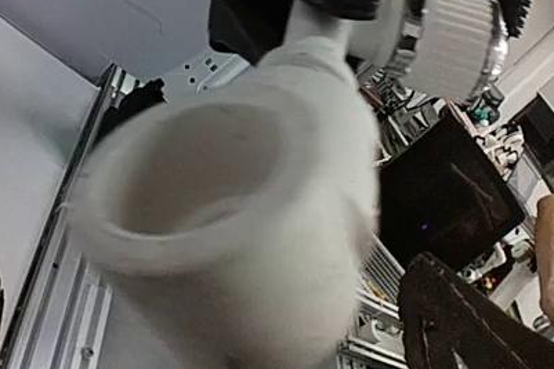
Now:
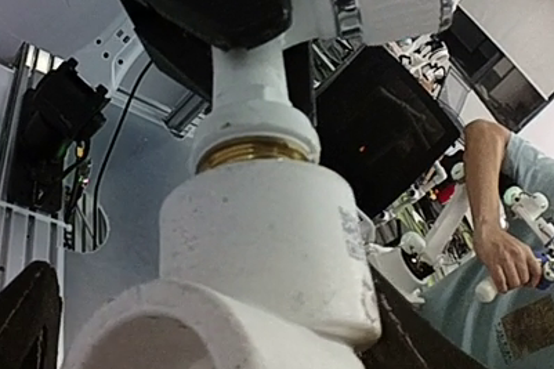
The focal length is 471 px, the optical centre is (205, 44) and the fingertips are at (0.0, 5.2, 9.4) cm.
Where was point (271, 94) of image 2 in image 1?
[335, 55]
